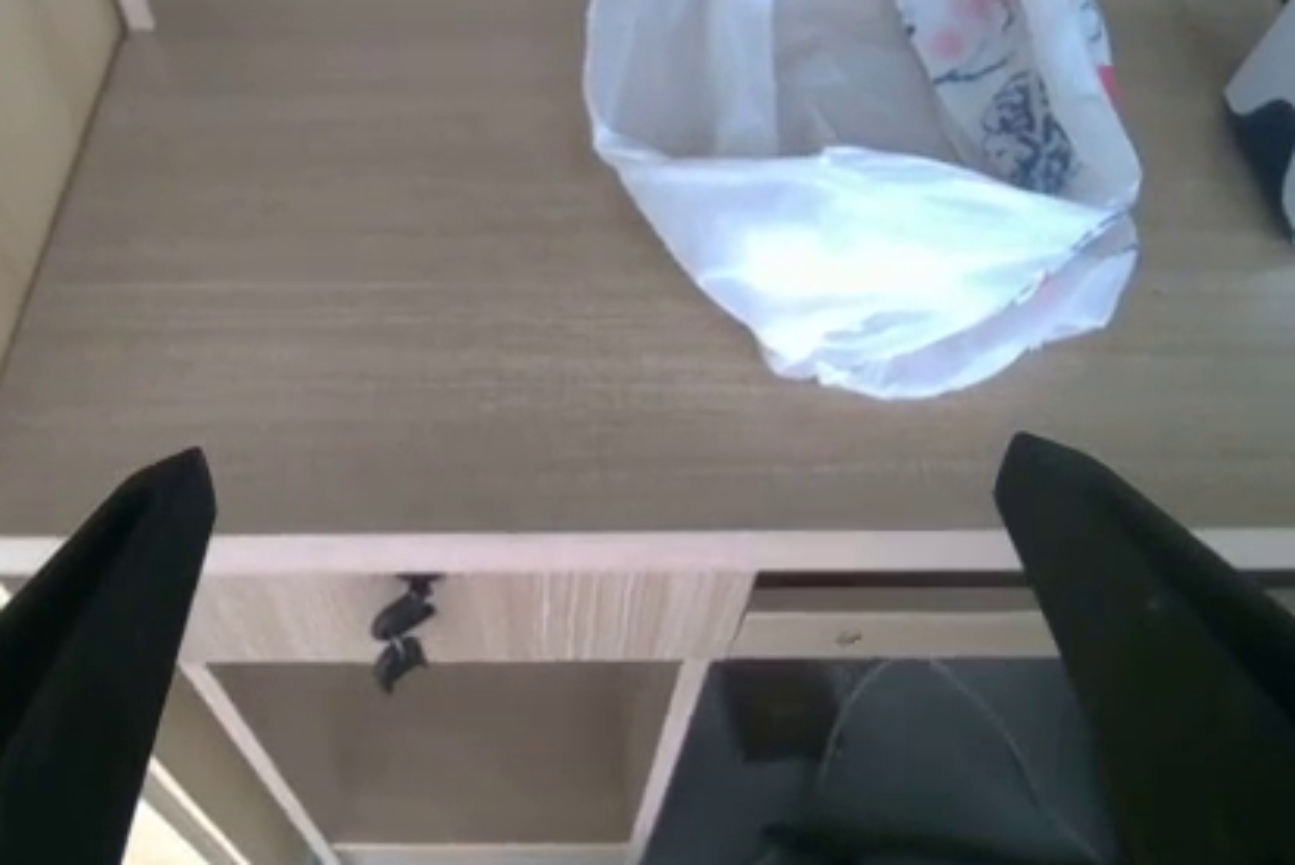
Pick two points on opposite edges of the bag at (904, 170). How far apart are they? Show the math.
Physical size ≈ 19.6 cm
Endpoints: (616, 170), (1137, 170)
Apparent size = 1137 − 616 = 521 px
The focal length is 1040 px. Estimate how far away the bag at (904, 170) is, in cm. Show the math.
Distance from the camera = focal length × physical size / apparent size = 1040 × 19.6 / 521 = 39.1 cm
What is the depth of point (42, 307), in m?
0.440
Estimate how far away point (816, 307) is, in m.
0.383
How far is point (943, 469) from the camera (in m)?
0.396
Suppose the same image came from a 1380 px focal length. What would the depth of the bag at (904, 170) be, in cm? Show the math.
Distance from the camera = focal length × physical size / apparent size = 1380 × 19.6 / 521 = 51.9 cm
